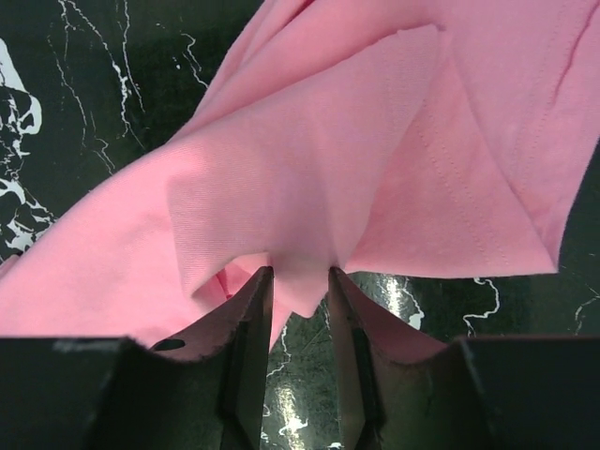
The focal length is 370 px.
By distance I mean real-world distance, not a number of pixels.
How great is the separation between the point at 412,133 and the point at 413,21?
1.72 inches

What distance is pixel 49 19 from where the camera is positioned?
0.170m

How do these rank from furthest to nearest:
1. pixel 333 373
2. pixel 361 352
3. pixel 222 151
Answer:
pixel 333 373 > pixel 222 151 > pixel 361 352

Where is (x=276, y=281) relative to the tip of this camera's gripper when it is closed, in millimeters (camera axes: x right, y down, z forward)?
(-10, 4, 14)

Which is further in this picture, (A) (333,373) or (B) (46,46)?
(A) (333,373)

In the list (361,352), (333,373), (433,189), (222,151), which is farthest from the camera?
(333,373)

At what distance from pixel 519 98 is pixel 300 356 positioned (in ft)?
0.558

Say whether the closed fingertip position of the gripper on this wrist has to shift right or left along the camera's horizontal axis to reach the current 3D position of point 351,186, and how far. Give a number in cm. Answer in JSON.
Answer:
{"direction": "right", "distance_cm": 2.1}

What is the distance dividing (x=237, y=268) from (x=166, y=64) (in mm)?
101

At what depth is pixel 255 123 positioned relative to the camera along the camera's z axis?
13.8 centimetres

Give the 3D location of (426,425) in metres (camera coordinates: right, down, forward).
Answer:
(0.015, 0.024, 0.044)

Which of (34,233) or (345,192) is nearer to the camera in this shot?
(345,192)

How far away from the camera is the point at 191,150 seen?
0.466 ft

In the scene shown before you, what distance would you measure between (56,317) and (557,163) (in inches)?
10.86

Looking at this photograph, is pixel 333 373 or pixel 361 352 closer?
pixel 361 352

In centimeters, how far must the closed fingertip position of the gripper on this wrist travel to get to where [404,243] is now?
5.3

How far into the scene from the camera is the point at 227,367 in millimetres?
63

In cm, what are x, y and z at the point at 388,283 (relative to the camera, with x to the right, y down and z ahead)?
(4.4, 2.8, 18.9)

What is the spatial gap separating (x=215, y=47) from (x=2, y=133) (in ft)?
0.428

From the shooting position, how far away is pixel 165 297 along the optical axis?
194 millimetres

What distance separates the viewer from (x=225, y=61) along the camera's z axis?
6.23 inches

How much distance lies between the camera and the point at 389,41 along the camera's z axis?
0.138 metres

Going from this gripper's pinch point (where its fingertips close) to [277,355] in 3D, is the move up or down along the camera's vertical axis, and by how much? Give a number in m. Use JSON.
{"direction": "down", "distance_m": 0.056}

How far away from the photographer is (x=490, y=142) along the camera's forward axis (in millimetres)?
156

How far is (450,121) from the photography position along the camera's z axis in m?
0.156

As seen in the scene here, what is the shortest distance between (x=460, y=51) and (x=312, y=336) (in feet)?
0.516

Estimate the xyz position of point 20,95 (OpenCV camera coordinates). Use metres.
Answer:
(-0.145, -0.069, 0.186)
